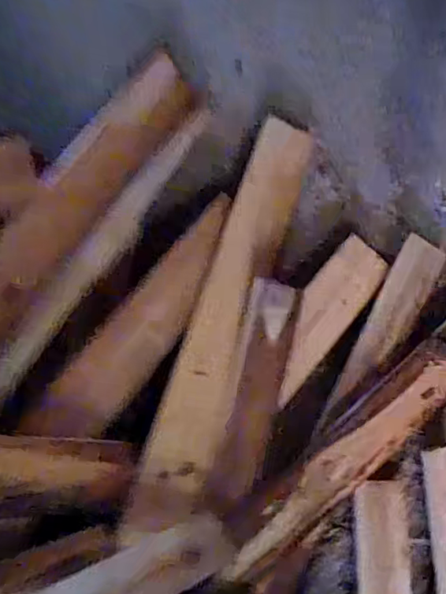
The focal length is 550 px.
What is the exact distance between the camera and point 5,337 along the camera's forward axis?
0.49 metres

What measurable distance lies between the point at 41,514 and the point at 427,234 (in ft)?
1.66

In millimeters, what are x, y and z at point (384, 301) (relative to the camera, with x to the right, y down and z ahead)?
(183, 6, 606)

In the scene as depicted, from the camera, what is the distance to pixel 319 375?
56.4 centimetres

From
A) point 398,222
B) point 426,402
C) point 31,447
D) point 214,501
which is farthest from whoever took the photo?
point 398,222

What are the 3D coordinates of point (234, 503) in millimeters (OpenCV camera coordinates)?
(11, 196, 503)

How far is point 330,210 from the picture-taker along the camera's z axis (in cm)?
64.7

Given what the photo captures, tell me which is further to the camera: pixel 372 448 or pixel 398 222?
pixel 398 222

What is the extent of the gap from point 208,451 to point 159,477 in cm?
5.2

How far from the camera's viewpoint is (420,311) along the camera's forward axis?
60.4 cm

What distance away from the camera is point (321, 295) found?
23.41 inches

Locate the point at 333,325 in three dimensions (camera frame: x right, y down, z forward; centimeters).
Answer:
(12.0, 3.1, 58.3)

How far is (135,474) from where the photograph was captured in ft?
1.59

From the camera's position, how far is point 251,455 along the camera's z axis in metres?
0.53

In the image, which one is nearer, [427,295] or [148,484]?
[148,484]

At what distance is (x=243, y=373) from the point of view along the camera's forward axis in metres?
0.55

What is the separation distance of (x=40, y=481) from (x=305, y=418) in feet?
0.84

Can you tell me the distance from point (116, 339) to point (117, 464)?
11.8cm

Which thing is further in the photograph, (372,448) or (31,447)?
(372,448)

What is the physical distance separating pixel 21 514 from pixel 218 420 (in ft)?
0.63

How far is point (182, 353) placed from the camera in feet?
1.78

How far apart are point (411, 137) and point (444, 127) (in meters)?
0.05

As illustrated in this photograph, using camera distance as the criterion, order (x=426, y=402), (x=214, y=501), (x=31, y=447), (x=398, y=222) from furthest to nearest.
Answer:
(x=398, y=222) > (x=426, y=402) > (x=214, y=501) > (x=31, y=447)
